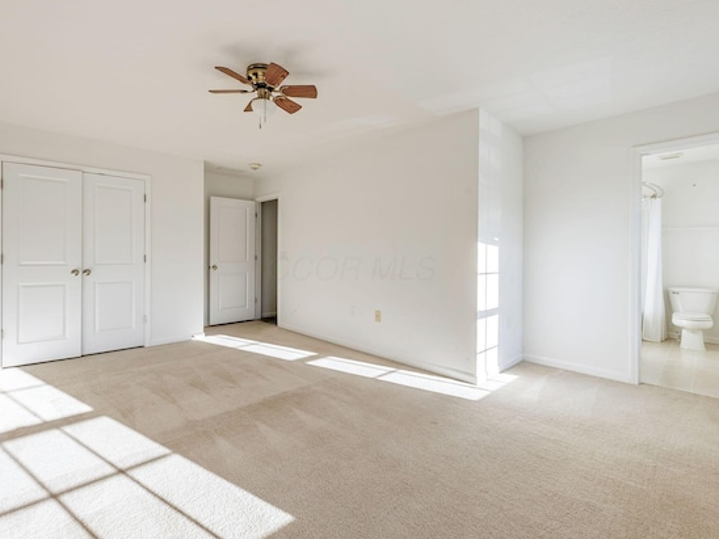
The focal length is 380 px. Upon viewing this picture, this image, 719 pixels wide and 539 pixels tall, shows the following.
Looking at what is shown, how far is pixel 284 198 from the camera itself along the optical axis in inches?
231

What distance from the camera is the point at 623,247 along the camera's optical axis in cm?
362

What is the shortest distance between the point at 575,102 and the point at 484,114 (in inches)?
29.4

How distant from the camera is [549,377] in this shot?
373 centimetres

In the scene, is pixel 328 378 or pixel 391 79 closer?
pixel 391 79

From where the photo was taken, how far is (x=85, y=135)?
4.16 metres

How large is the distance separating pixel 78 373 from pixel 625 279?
211 inches

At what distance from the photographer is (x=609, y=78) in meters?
2.86

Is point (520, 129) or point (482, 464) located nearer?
point (482, 464)

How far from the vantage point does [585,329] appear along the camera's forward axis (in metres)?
3.85

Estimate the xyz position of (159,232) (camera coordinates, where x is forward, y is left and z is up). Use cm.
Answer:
(481, 260, 48)

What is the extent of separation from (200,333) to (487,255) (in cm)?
395

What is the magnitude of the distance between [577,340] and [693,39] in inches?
104

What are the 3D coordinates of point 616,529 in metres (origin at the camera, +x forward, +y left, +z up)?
(1.67, -1.11, -1.13)

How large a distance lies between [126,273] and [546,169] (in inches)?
198

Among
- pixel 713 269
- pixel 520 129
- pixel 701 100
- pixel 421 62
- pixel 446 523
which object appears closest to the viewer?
pixel 446 523

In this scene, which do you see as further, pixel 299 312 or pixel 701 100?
pixel 299 312

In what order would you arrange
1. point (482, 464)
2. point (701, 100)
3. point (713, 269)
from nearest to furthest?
point (482, 464)
point (701, 100)
point (713, 269)

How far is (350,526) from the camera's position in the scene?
65.0 inches

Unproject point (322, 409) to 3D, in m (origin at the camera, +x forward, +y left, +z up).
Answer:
(2.86, 0.29, -1.07)

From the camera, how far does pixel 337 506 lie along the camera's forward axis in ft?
5.83

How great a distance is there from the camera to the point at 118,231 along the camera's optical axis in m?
4.49

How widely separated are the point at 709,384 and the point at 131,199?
6386mm
